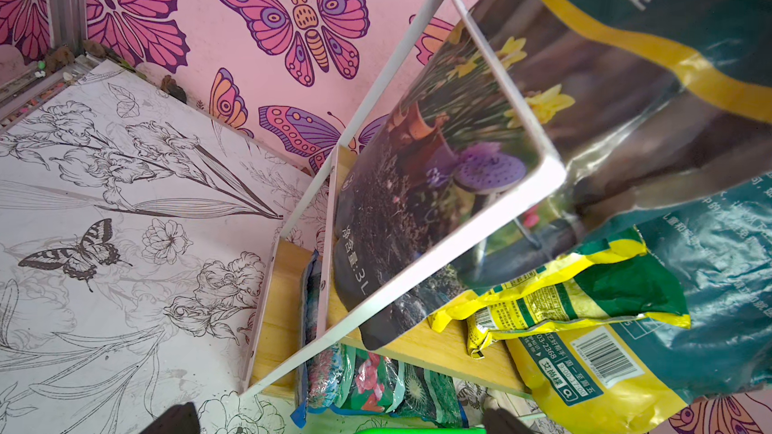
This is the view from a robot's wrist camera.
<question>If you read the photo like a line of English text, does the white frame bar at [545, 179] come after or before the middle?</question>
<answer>after</answer>
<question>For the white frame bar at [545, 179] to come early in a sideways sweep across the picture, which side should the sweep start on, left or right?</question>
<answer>right</answer>
